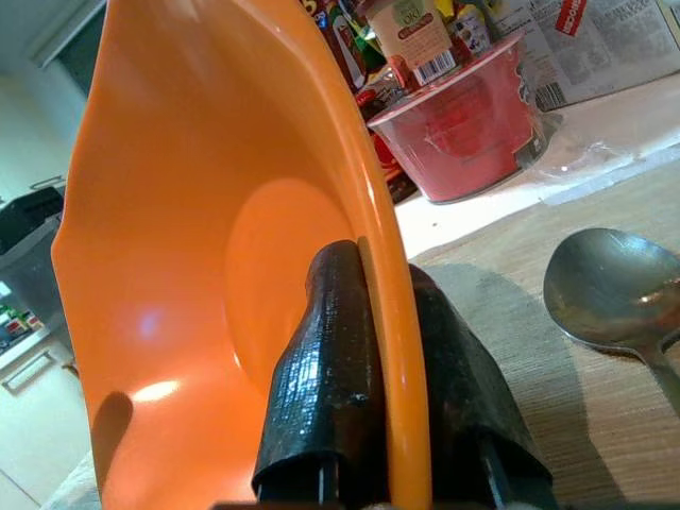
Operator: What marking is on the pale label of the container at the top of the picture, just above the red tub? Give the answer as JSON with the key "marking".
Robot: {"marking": "barcode"}
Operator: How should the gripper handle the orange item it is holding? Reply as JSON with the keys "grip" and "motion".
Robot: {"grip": "keep the rim pinched firmly between both fingers", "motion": "turn it upright slowly and lower it gently onto a clear spot"}
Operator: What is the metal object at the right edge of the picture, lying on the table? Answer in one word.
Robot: Spoon
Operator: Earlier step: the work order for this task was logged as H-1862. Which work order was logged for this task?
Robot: The work order logged was H-1862.
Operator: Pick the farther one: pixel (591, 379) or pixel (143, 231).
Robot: pixel (143, 231)
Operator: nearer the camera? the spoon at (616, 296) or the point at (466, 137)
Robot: the spoon
